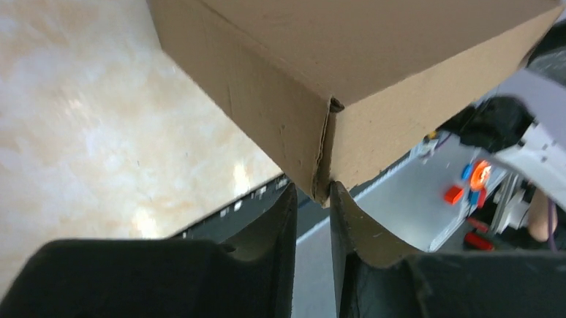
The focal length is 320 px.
TCP approach offset of the cardboard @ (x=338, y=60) - 3.3 cm.
lateral correction for the cardboard - Right by 1.0 cm.
